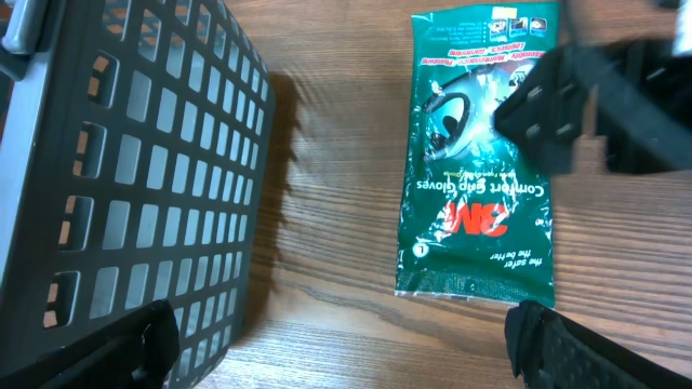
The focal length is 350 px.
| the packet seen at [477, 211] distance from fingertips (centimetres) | 27 |
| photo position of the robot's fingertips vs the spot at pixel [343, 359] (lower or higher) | higher |
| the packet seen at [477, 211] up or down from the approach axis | down |
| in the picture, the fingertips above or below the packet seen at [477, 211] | below |
